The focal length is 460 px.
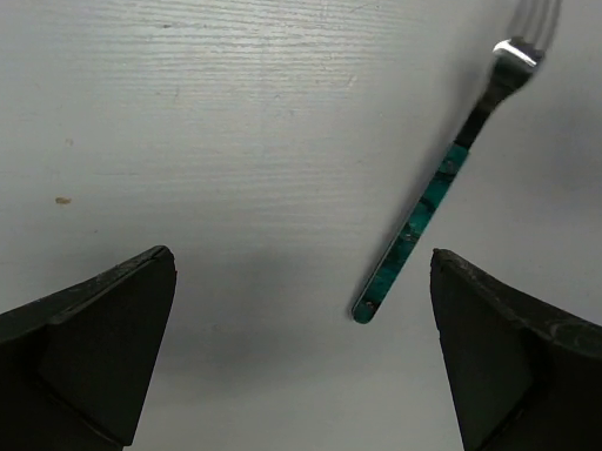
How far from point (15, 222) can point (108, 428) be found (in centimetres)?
16.5

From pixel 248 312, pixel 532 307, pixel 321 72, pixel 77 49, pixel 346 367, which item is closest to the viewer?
pixel 532 307

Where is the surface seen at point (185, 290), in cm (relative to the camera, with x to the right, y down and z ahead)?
(-6.3, 3.6, 25.7)

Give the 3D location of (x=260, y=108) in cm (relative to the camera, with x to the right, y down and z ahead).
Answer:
(-2.1, -6.2, 24.3)

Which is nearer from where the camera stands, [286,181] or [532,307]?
[532,307]

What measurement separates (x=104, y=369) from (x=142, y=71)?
0.168 m

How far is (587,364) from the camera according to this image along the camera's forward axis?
0.061 metres

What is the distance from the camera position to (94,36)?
221 mm

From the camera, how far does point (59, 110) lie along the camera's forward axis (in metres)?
0.225

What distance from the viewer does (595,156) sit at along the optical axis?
0.962ft

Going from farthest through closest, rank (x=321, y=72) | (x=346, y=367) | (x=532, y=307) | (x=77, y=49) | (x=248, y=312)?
(x=346, y=367)
(x=248, y=312)
(x=321, y=72)
(x=77, y=49)
(x=532, y=307)

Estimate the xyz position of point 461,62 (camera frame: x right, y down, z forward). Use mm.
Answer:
(93, -95, 260)

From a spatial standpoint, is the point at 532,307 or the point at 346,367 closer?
the point at 532,307

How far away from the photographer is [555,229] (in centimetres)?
29.8

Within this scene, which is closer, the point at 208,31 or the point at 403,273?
the point at 208,31

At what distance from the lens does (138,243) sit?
0.809ft

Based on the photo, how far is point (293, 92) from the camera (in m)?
0.245

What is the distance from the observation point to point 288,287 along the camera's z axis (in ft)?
0.882

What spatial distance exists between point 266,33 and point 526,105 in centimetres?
16.3

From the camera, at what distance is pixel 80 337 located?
0.095 metres

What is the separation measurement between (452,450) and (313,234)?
0.188 m

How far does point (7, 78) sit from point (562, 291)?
0.350 meters

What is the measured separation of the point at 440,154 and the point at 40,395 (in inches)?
9.38
